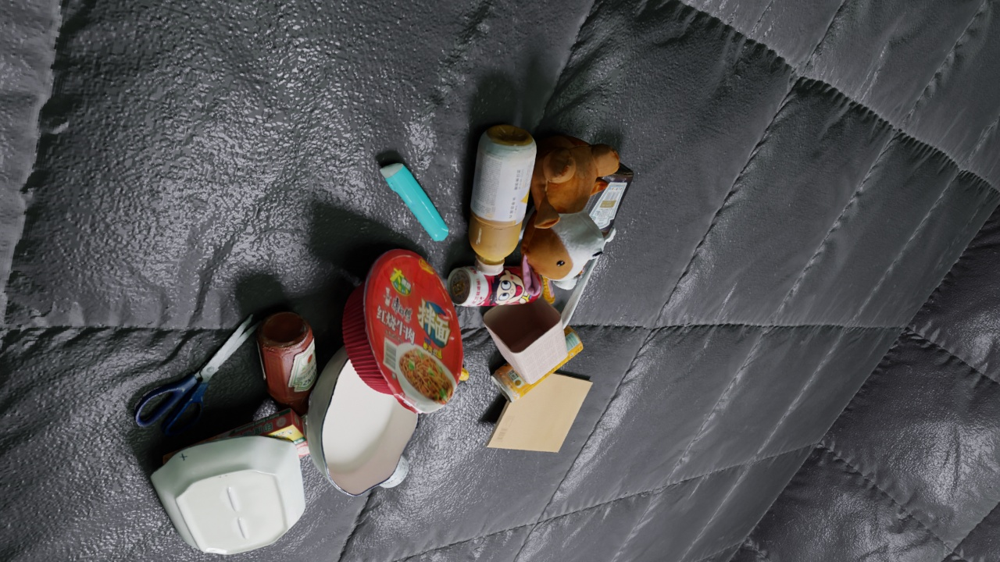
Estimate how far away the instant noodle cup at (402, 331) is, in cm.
84.2
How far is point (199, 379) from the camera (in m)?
0.80
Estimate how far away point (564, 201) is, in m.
0.84
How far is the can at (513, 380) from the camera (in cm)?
112.9
